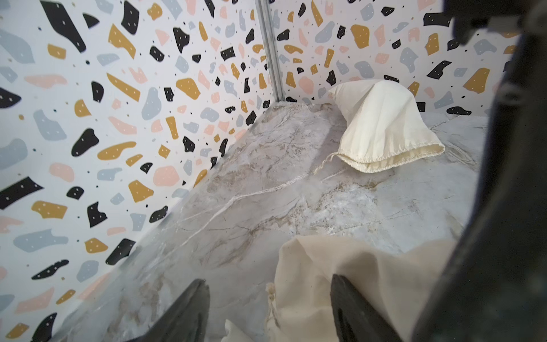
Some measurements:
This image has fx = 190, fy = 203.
| L/R of the open sack w.r.t. gripper | Right. |
| remaining fingertip advance to the open sack | 317 millimeters. |
